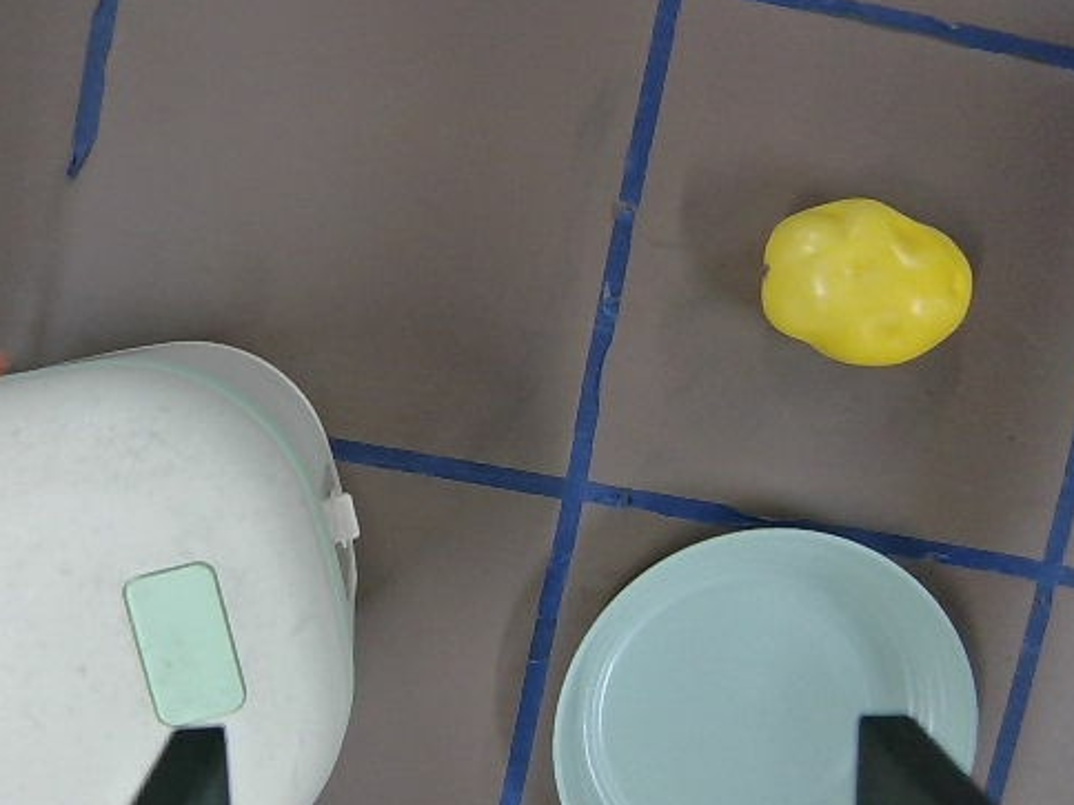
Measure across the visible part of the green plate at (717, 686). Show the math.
True size ≈ 20.2 cm
Edges: (555, 716), (977, 716)
Size in pixels = 977 − 555 = 422 px
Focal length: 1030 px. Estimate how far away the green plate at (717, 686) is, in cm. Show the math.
Depth = focal length × true size / size in pixels = 1030 × 20.2 / 422 = 49.3 cm
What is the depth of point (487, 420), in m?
0.477
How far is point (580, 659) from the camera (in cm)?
47.1
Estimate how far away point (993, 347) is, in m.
0.487
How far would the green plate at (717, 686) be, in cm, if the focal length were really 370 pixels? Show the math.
Depth = focal length × true size / size in pixels = 370 × 20.2 / 422 = 17.7 cm
